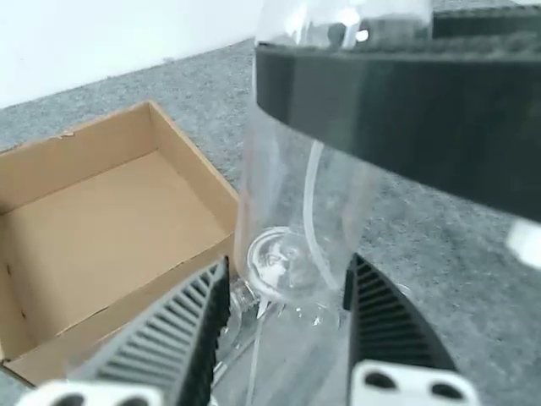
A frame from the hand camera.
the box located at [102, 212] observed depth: 30.3 centimetres
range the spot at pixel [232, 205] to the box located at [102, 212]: 11.8 centimetres
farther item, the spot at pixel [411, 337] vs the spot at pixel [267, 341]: the spot at pixel [267, 341]
